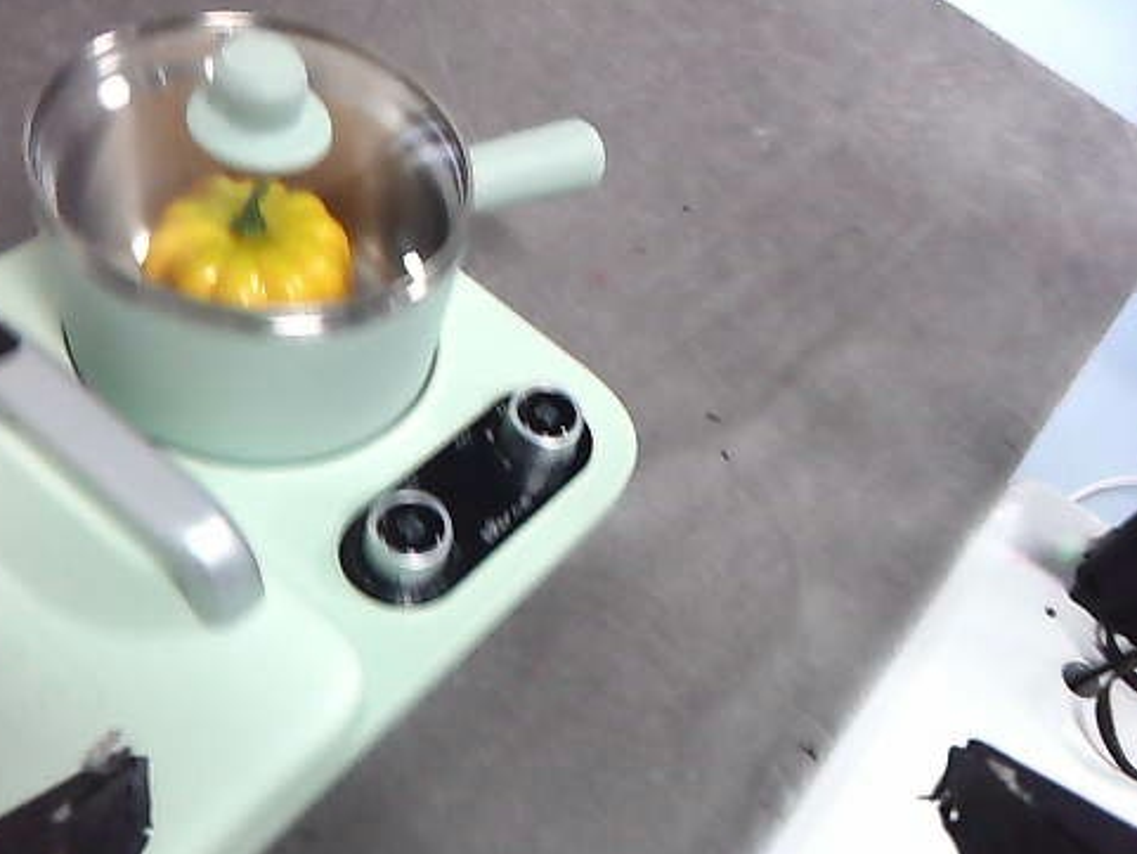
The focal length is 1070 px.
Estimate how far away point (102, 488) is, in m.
0.334
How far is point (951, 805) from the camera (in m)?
0.131
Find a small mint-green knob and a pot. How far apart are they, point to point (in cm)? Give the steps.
Small mint-green knob: at (261, 119), depth ~ 36.3 cm
Pot: at (230, 384), depth ~ 38.0 cm
Offset in the image plane ~ 8.8 cm
Depth offset = 38.0 - 36.3 = 1.7 cm
Distance = sqrt(offset in the image plane**2 + depth offset**2) = sqrt(8.8**2 + 1.7**2) = 9.0 cm
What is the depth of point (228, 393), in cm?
38.5
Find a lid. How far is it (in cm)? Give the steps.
Location: (166, 105)
Opposite edges: (40, 102), (461, 243)
Apparent span = sqrt((461 - 40)**2 + (243 - 102)**2) = 444 px
True span ~ 15.5 cm
Depth = focal length * true span / apparent span = 1070 * 15.5 / 444 = 37.4 cm
